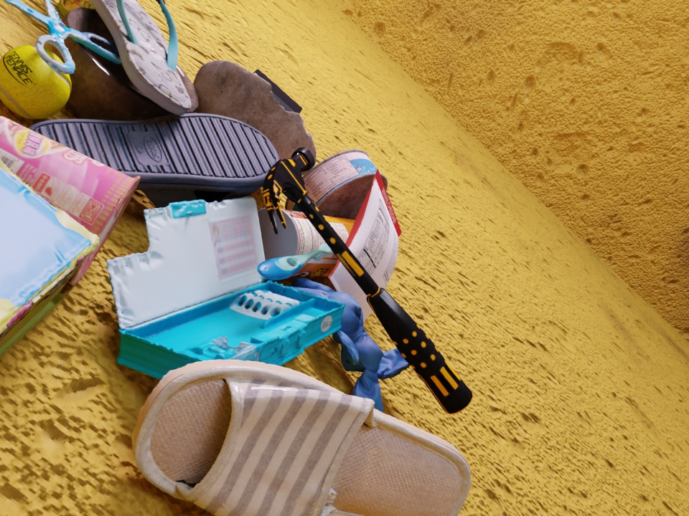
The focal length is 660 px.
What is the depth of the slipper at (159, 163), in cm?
64.5
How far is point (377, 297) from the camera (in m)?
0.63
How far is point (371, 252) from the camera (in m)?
0.74
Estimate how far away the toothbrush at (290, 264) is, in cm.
60.6
